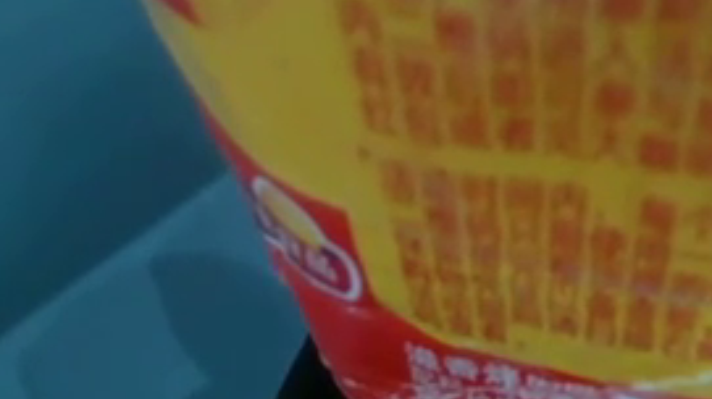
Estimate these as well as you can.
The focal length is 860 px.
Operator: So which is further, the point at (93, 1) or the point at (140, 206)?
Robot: the point at (93, 1)
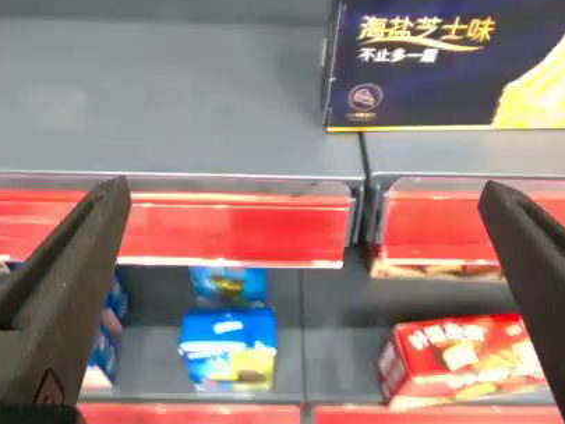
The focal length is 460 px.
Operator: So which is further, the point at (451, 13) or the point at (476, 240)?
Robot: the point at (476, 240)
